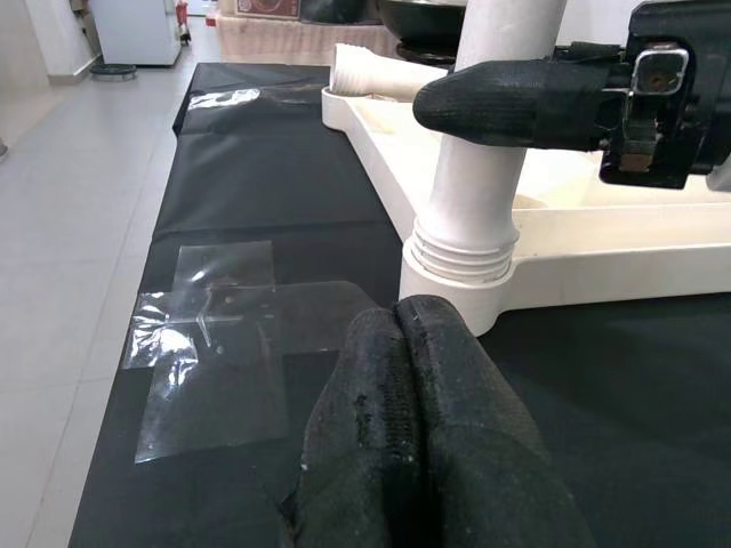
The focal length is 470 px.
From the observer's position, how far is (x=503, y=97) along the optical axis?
142 mm

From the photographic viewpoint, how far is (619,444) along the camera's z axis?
7.49 inches

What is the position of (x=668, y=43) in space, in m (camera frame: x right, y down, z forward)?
(0.077, -0.060, 0.122)

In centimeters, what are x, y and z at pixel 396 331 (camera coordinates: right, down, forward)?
(0.4, 1.0, 8.0)

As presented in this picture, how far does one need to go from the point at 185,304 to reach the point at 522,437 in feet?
0.711

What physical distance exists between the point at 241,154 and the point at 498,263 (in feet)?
0.910

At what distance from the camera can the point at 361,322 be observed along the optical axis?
84 mm

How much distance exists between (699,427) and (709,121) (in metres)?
0.141

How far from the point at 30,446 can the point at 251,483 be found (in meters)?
0.901

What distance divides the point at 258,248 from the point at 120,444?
143 mm

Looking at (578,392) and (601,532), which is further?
(578,392)

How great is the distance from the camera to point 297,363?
0.213 meters

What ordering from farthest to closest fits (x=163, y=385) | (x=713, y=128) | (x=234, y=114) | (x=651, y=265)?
(x=234, y=114), (x=651, y=265), (x=163, y=385), (x=713, y=128)

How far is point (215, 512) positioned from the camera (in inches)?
6.13

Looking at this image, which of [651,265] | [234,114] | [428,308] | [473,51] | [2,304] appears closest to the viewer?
[428,308]

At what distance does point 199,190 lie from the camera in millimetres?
348

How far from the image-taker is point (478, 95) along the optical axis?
5.73 inches

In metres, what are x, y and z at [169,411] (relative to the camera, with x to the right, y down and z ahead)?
(-0.081, 0.055, 0.187)

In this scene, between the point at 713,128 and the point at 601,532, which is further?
the point at 601,532

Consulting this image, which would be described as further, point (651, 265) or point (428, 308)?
point (651, 265)

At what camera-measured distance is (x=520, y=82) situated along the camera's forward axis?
139 millimetres

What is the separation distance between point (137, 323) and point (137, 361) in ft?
0.089

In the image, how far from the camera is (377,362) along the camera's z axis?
71mm
